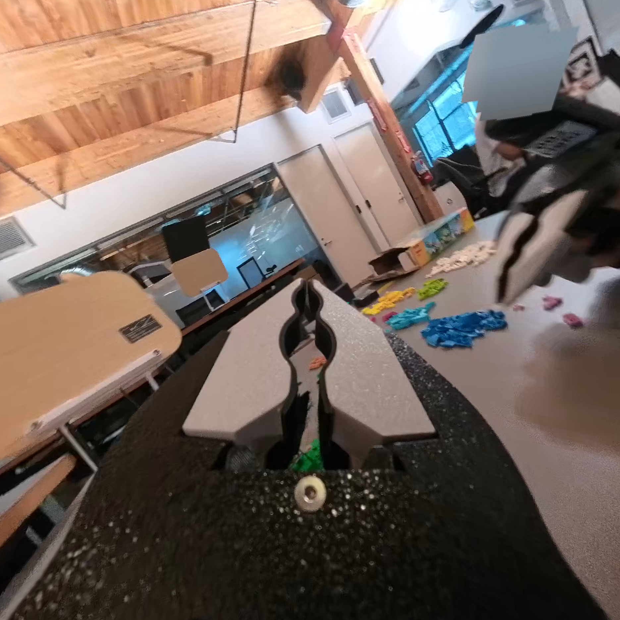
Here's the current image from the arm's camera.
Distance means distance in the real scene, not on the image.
Measured point to point, the spot at (488, 155) and the spot at (602, 180) are 93.7 inches apart.
Taking depth into account, the spot at (45, 316) and the spot at (26, 581) are 14.9 inches apart.
The camera's distance to the spot at (26, 581) comes out to 13.6 inches.
